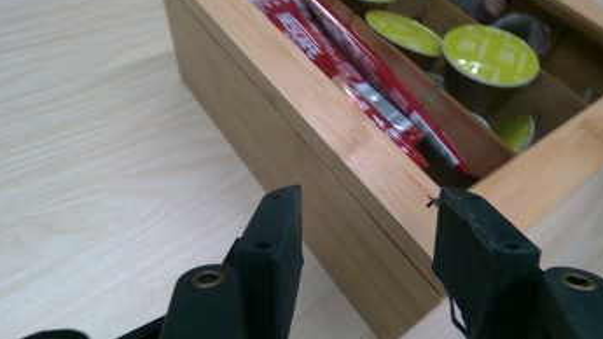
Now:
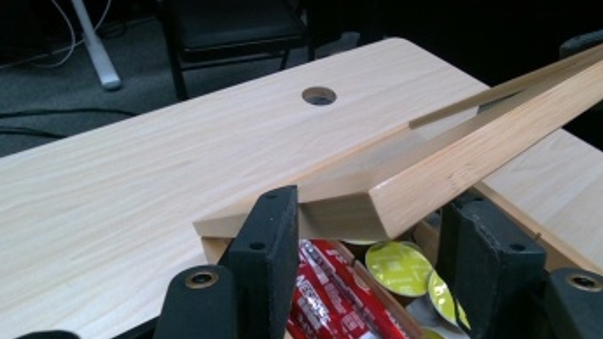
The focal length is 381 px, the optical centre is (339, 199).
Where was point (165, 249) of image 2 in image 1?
[122, 37]
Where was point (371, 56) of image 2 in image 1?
out of view
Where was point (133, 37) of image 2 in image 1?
out of view
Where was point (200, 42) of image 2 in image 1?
out of view
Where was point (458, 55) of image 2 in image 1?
out of view
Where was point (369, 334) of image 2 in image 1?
[368, 86]
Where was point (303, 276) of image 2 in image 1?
[288, 14]
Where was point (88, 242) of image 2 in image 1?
[23, 21]
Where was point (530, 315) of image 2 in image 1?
on the gripper
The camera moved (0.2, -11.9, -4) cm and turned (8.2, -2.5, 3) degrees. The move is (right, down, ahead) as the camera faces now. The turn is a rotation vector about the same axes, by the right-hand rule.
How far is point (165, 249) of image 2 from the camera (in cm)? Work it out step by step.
Match in image 1: (122, 37)
Lens distortion: small
Corrected for the turn = (122, 37) rotated by (-8.2, 2.5, -3) degrees = (147, 111)
Shift in y = 111 − 249 = -138 px
Pixels from centre = 111 − 199 = -88 px
Depth = (focal length × move down − pixels from centre × move ahead) ÷ shift = (381 × (-11.9) − (-88) × (-4)) ÷ (-138) = (-4533.9 − 352) ÷ (-138) = -4885.9 ÷ (-138) = 35.4 cm
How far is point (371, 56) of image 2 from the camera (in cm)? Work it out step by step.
Match in image 1: out of view, so can't triangulate
Depth ≈ 63.6 cm
